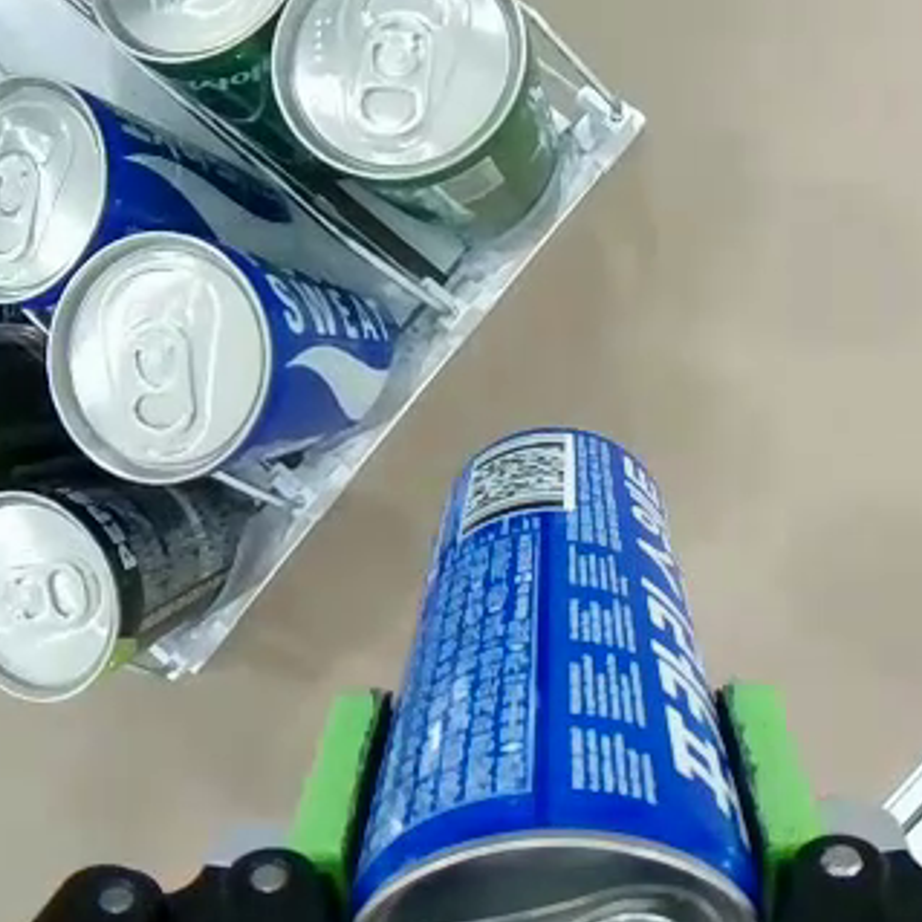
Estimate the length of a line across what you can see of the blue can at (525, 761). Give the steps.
Physical size ≈ 4.3 cm
Edges: (380, 761), (729, 761)
Apparent size = 729 − 380 = 349 px
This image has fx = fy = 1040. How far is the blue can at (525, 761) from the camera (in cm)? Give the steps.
Distance = focal length × physical size / apparent size = 1040 × 4.3 / 349 = 12.8 cm
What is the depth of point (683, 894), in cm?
9.8
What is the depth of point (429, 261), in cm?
33.2
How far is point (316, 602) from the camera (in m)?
0.350
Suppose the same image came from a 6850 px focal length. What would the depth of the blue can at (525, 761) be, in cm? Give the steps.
Distance = focal length × physical size / apparent size = 6850 × 4.3 / 349 = 84.4 cm
